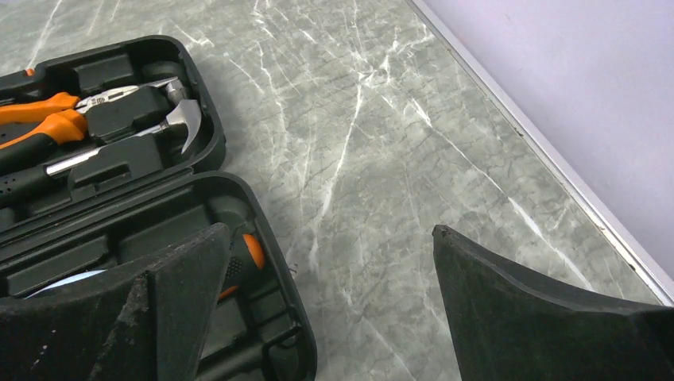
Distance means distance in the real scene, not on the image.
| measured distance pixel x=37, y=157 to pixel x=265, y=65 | 182 millimetres |
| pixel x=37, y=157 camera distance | 235 millimetres |
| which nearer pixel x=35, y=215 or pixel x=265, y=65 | pixel x=35, y=215 |
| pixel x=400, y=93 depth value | 289 millimetres |
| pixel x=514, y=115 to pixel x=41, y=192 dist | 348 millimetres |
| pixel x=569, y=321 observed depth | 59 millimetres |
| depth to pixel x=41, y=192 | 225 millimetres |
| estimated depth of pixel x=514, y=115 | 278 millimetres |
